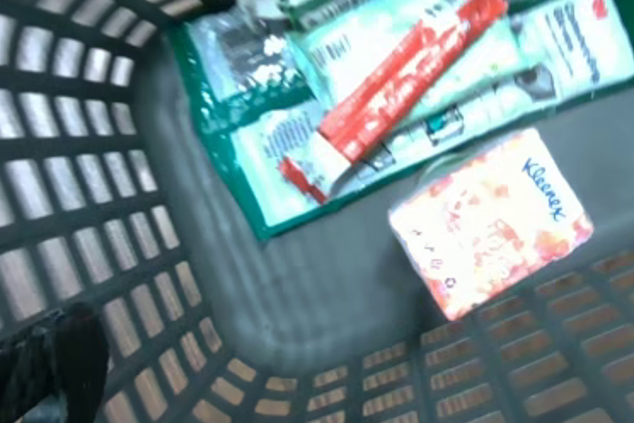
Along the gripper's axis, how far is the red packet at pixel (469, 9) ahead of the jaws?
22.8 centimeters
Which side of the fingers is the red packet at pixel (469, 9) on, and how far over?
right: 4.1 centimeters
